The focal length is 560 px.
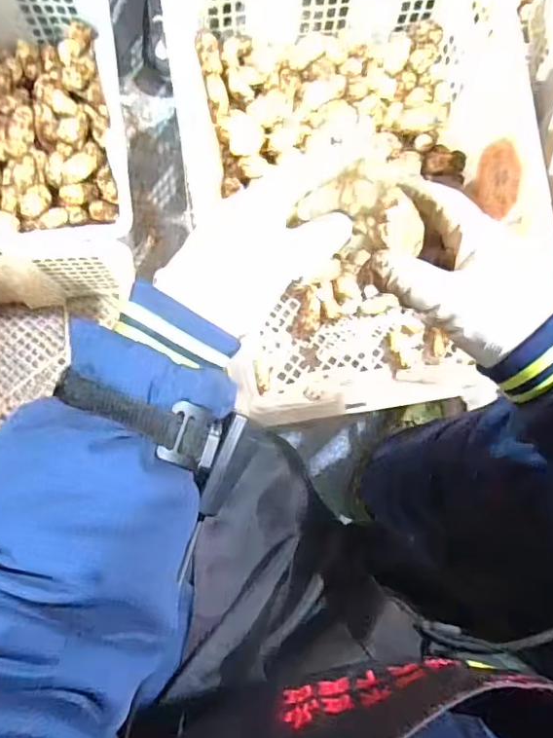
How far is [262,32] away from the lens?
2.170ft

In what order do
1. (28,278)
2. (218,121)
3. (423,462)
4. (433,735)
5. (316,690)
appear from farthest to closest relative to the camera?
(28,278) > (218,121) > (423,462) > (316,690) > (433,735)

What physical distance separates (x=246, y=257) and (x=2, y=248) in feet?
0.97

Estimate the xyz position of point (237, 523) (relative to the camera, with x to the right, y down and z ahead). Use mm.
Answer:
(-30, 121, 429)

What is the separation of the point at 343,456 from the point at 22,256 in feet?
1.70

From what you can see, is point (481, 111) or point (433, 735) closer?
point (433, 735)

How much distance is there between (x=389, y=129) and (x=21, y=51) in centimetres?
50.2

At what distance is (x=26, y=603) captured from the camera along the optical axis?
257mm

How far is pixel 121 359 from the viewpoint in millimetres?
301

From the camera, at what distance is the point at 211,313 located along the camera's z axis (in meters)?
0.69

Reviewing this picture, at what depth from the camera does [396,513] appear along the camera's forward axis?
2.100ft

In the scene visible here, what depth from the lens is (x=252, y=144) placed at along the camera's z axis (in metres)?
0.66

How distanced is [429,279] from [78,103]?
25.97 inches

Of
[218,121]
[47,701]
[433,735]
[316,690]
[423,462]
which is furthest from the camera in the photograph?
[218,121]

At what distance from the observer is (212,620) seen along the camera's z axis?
37.9 centimetres

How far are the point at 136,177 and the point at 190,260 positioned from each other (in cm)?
28.6

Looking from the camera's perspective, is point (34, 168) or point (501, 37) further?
point (34, 168)

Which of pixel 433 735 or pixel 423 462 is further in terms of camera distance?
pixel 423 462

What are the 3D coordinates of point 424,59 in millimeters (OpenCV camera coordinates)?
(180, -370, 679)

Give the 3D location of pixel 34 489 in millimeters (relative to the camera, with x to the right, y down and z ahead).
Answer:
(-115, 58, 273)

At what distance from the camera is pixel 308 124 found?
0.67 metres

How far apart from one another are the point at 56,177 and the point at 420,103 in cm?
47.2

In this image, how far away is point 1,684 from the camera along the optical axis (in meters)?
0.24
